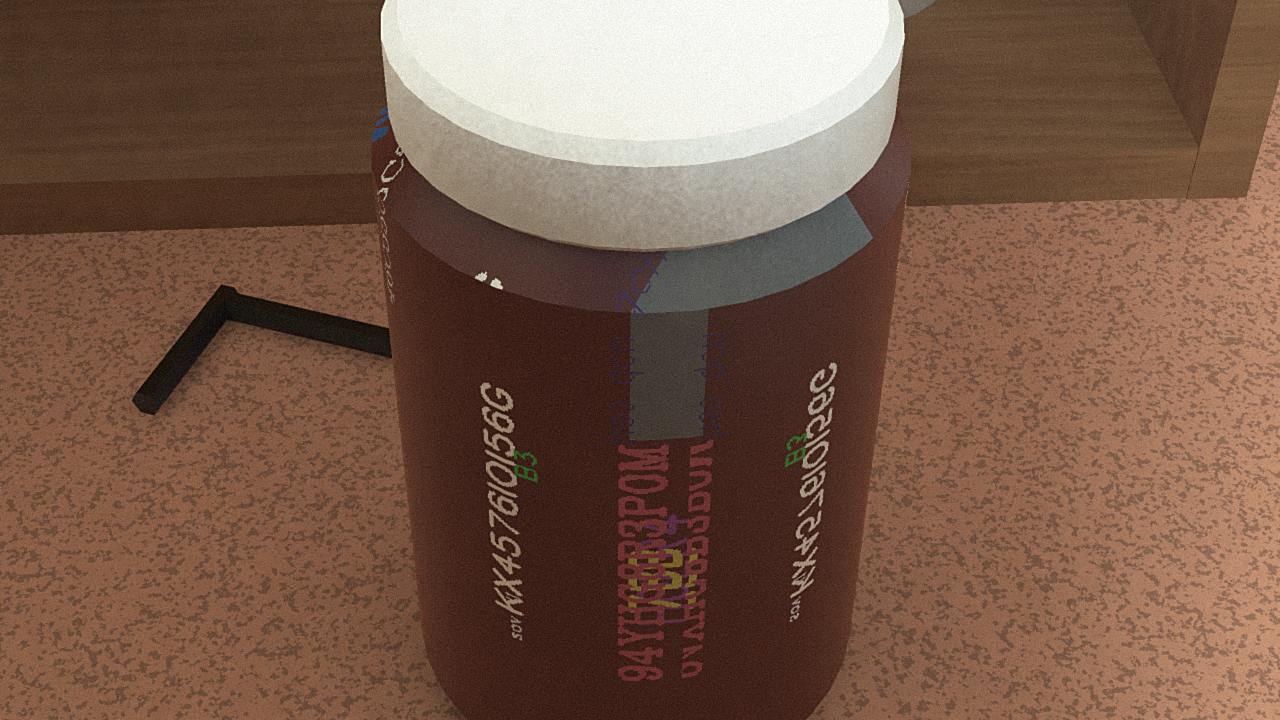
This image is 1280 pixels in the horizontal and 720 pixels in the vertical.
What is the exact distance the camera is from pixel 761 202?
202 mm

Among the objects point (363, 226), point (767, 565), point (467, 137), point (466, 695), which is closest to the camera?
point (467, 137)

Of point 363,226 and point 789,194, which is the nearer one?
point 789,194

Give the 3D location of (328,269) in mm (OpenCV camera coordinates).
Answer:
(-61, -18, 360)

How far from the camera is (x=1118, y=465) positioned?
1.055ft

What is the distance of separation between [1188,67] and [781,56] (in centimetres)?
19.4

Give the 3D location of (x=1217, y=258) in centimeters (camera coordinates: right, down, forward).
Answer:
(11.4, -2.0, 36.5)

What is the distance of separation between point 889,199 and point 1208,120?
0.560 ft

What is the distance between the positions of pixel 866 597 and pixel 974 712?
2.7 cm

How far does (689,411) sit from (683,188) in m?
0.03

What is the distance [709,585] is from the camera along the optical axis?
23.8 centimetres

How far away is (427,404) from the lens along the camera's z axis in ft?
0.77

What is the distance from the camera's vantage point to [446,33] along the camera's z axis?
21.1cm

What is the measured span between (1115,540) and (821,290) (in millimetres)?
119

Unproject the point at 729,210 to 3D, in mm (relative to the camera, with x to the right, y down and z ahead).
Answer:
(10, -16, 201)

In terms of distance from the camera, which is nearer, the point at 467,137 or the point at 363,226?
the point at 467,137

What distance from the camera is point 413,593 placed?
29.8 centimetres

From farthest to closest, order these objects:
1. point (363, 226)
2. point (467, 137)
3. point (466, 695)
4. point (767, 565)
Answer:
point (363, 226), point (466, 695), point (767, 565), point (467, 137)

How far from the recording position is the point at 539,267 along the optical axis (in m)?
0.21

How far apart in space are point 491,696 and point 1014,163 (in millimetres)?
169

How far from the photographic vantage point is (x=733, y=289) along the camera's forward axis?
0.678 ft

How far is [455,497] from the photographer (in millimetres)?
239
